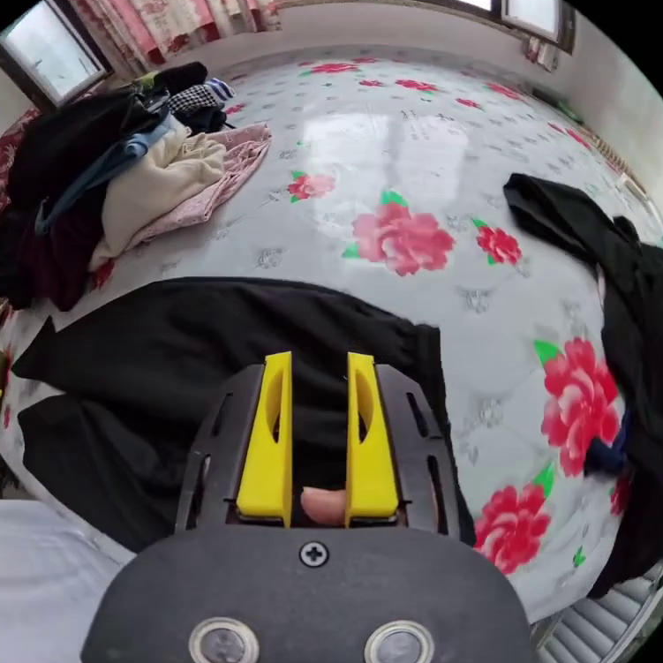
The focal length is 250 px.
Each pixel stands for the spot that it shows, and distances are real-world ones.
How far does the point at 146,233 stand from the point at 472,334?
0.640m

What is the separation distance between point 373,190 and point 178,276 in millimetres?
404

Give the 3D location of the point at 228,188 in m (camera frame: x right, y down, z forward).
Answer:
(-0.211, -0.313, 0.458)

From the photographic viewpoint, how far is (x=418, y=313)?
344mm

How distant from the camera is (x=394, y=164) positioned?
0.470 metres

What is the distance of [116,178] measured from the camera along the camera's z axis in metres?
0.311

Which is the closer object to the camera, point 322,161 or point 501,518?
point 501,518

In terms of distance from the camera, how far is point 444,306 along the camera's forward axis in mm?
346

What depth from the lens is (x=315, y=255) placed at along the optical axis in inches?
15.39

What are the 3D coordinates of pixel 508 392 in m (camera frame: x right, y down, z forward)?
(0.252, 0.077, 0.295)

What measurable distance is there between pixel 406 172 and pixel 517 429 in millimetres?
506

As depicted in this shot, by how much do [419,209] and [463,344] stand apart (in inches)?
10.10

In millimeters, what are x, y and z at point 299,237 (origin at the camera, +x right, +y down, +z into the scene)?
(-52, -162, 408)

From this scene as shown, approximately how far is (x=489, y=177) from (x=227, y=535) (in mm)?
701

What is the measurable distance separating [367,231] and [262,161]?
34.0 cm

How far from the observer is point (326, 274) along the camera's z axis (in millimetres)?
376

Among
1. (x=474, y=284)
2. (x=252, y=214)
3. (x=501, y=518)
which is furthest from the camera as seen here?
(x=252, y=214)

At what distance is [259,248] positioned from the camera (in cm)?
40.7

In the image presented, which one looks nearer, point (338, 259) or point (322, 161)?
point (338, 259)

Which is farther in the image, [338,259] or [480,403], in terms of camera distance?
[338,259]

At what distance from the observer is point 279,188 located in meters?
0.462

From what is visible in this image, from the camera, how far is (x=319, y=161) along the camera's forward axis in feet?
1.600

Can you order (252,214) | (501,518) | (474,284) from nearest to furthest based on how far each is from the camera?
(501,518)
(474,284)
(252,214)
